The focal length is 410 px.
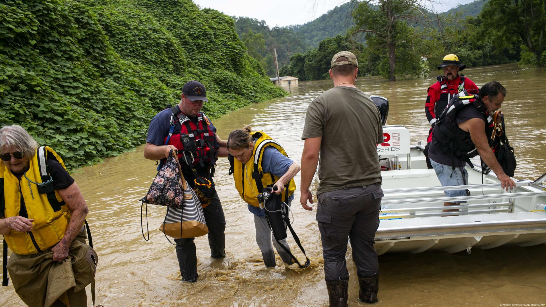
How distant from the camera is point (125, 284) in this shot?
442 cm

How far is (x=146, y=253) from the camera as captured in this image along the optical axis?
521 cm

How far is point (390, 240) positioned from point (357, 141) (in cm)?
111

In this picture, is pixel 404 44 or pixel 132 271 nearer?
pixel 132 271

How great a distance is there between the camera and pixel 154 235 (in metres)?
5.84

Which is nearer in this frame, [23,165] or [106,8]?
[23,165]

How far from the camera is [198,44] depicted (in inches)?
1202

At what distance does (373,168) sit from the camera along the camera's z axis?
307 cm

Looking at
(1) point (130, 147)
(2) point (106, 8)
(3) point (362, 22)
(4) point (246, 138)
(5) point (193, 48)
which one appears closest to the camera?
(4) point (246, 138)

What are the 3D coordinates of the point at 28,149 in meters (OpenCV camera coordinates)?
(-1.74, -0.03, 2.89)

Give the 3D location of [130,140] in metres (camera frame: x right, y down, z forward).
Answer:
(-4.52, -0.40, 12.84)

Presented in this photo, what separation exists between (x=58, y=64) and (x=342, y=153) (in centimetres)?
1201

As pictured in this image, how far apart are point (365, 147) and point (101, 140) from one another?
10.3 meters

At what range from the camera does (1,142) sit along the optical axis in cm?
280

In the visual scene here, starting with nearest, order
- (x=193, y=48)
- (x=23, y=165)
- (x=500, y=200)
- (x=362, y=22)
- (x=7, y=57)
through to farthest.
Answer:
(x=23, y=165) < (x=500, y=200) < (x=7, y=57) < (x=193, y=48) < (x=362, y=22)

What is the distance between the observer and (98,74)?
1377cm

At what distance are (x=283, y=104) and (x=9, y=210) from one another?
25.0 m

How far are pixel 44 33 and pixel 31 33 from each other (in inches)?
27.1

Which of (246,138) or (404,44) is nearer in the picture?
(246,138)

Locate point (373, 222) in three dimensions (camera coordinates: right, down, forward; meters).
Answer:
(0.78, 0.54, 3.14)

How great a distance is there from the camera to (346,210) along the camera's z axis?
2.98 meters

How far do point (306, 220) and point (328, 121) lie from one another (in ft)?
10.4

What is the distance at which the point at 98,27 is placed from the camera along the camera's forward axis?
14.8 metres
